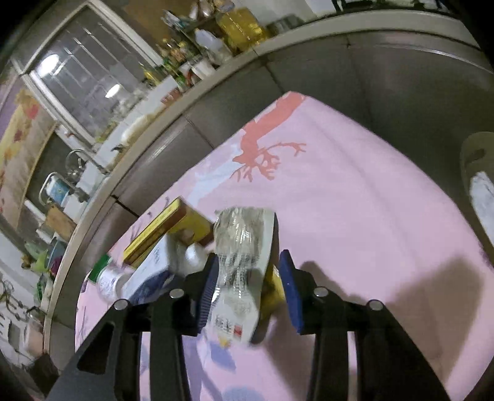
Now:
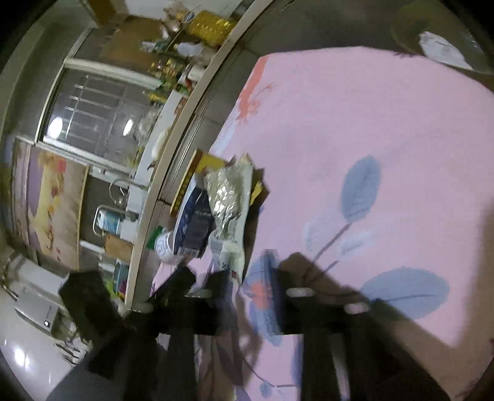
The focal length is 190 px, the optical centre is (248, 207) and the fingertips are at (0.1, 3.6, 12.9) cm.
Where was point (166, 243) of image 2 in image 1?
[112, 287]
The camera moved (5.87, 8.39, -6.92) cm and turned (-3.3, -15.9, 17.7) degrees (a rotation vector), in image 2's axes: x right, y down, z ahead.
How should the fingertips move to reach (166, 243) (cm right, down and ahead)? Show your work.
Same point in image 1: (112, 287)
Lens distortion: too large to triangulate
Estimated depth ≈ 31.5 cm
Right of the camera ≈ -14.9 cm
Down from the camera ≈ 6.6 cm
Offset = (right, down, depth) − fingertips = (-14.9, 6.6, 31.5) − (0.1, 3.6, 12.9) = (-15.0, 3.0, 18.6) cm
Between the fingers? no
